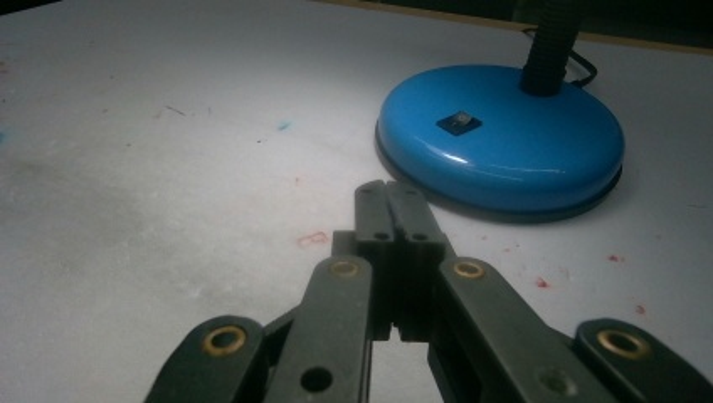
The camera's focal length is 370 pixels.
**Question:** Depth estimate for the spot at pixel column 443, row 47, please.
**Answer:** about 35.9 cm

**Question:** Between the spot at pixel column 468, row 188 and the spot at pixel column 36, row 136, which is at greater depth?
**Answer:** the spot at pixel column 36, row 136

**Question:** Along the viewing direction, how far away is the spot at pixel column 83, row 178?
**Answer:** about 20.9 cm

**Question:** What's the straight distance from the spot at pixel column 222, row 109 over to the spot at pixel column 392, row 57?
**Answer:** about 16.5 cm

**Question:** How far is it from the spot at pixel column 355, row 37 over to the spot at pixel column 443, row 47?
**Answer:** about 9.1 cm

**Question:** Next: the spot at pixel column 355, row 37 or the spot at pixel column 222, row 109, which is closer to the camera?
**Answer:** the spot at pixel column 222, row 109

